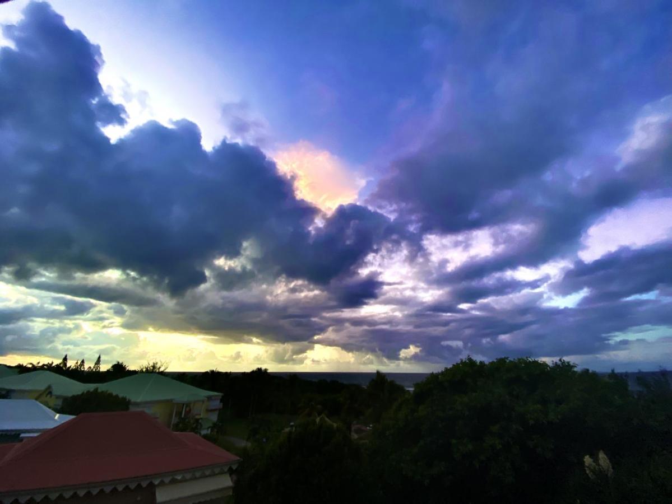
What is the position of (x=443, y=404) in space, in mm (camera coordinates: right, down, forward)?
(3231, 4569, 10898)

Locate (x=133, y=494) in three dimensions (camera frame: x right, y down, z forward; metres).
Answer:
(-2.94, 3.52, 5.25)

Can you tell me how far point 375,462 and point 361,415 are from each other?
34865mm

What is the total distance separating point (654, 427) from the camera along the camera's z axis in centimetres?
878

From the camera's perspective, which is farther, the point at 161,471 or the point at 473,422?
the point at 473,422

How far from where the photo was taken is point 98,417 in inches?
225

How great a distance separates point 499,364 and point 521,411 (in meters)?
2.40

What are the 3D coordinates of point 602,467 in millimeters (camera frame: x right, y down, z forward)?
(5653, 4576, 7707)

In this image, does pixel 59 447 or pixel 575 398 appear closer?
pixel 59 447

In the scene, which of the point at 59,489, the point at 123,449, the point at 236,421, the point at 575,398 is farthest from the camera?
the point at 236,421

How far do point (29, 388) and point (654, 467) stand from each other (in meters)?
37.7

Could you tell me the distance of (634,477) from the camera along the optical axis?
7.31 meters

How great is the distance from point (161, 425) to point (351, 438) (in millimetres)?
6344

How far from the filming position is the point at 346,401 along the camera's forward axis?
4691cm

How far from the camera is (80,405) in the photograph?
64.2 ft

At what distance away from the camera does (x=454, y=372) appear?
11.8m

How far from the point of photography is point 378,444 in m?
11.3

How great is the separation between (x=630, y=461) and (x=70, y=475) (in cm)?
1079

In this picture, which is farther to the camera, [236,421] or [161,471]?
[236,421]

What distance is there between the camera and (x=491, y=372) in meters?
11.9

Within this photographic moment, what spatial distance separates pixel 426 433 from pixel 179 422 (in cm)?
2125

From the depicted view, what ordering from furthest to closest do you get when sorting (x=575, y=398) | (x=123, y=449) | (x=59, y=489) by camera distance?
(x=575, y=398) → (x=123, y=449) → (x=59, y=489)

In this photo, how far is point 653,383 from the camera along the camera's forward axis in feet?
35.7
